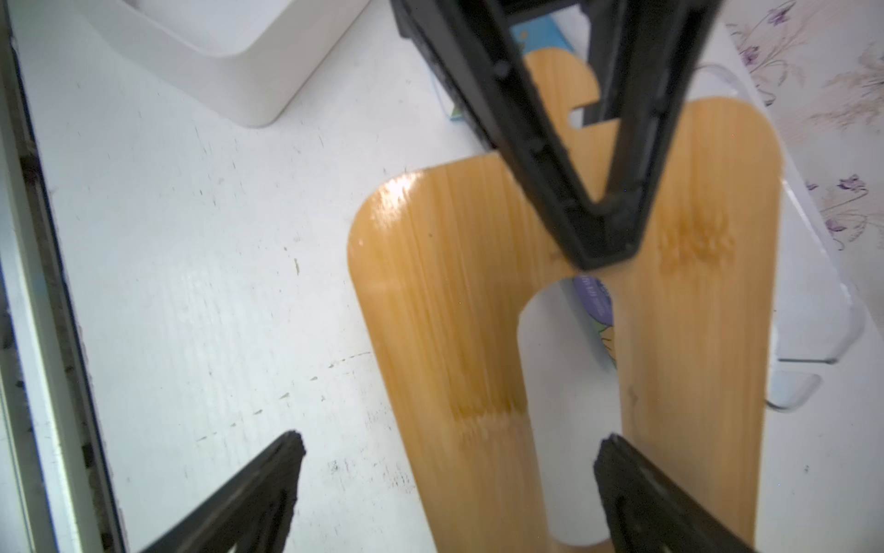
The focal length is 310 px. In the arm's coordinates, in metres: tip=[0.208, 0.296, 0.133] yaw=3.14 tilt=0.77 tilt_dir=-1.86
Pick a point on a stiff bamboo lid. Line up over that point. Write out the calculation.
Stiff bamboo lid: pixel (455, 311)
Where the gripper would land: (444, 450)
Gap right in the picture ≈ -0.003 m
Gap up in the picture ≈ 0.038 m
Picture right, in the arm's axes = (cos(yaw), sin(yaw)) = (cos(3.14), sin(3.14)) = (-1.000, 0.002)
Picture up, in the arm's axes = (-sin(yaw), cos(yaw)) = (-0.002, -1.000)
Move = gap right · picture right + gap up · picture up = -0.003 · (-1.000, 0.002) + 0.038 · (-0.002, -1.000) = (0.003, -0.038) m
Goal = tip + move = (0.208, 0.296) + (0.003, -0.038) = (0.211, 0.258) m
Distance to move = √(0.003² + (-0.038)²) = 0.038 m
Already lined up (within 0.02 m)? 0.038 ≥ 0.02, so no
